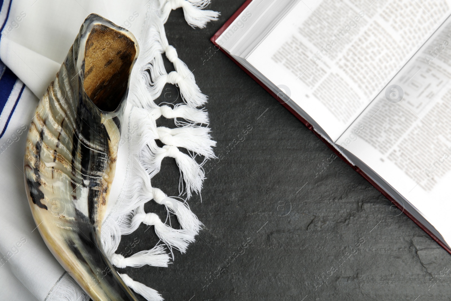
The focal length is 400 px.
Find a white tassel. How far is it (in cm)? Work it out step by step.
Position in the image: (176, 79)
Edges: (146, 72), (206, 100)
Size in pixels = √((206 − 146)² + (100 − 72)²) = 66 px
Real size ≈ 5.1 cm
Distance = focal length × real size / size in pixels = 400 × 5.1 / 66 = 30.9 cm
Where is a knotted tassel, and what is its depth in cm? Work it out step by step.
Position in the image: (182, 163)
Edges: (143, 149), (202, 181)
Size in pixels = √((202 − 143)² + (181 − 149)²) = 67 px
Real size ≈ 5.0 cm
Distance = focal length × real size / size in pixels = 400 × 5.0 / 67 = 29.9 cm
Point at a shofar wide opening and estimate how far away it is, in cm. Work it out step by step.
Position in the image: (107, 66)
Edges: (104, 110), (109, 28)
Size in pixels = √((109 − 104)² + (110 − 28)²) = 82 px
Real size ≈ 5.2 cm
Distance = focal length × real size / size in pixels = 400 × 5.2 / 82 = 25.4 cm
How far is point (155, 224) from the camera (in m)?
0.293
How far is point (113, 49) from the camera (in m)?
0.248
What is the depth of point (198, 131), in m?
0.300
